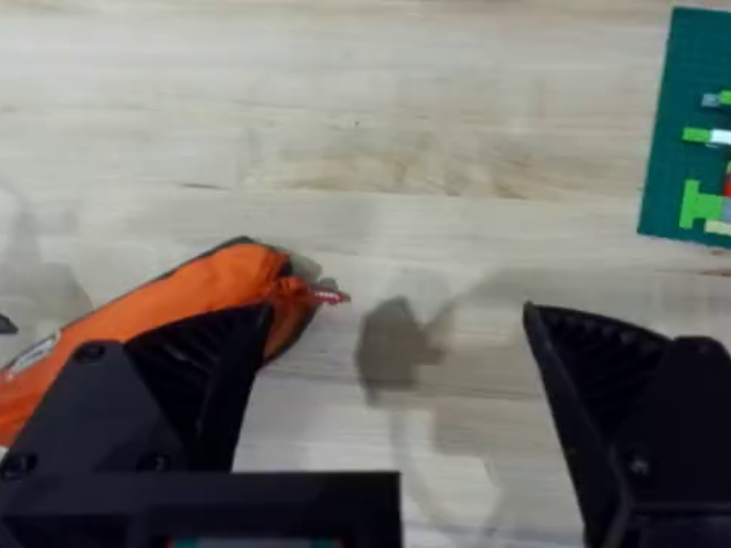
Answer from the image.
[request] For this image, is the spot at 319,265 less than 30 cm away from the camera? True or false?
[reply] False
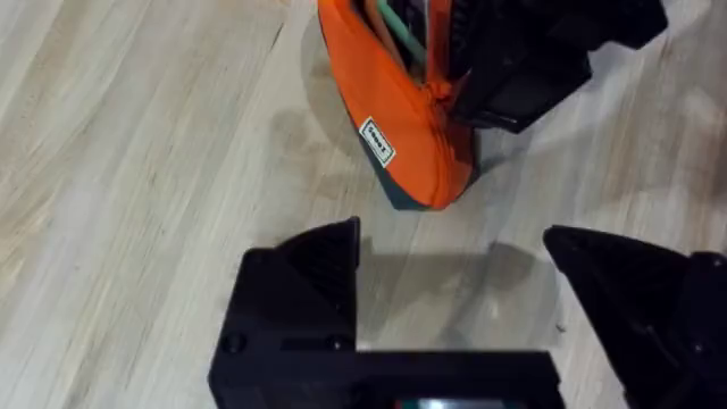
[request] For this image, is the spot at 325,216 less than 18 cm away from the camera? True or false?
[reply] False
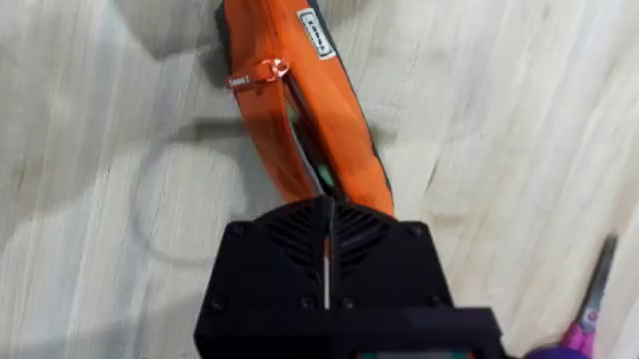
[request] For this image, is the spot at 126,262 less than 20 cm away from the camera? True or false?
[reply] False
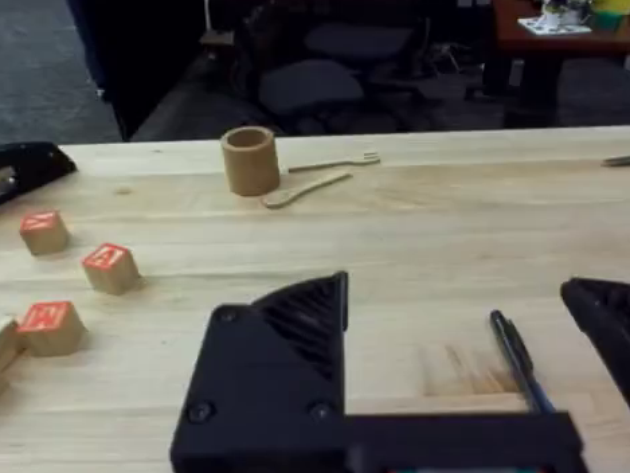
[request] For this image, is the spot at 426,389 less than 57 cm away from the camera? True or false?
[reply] True
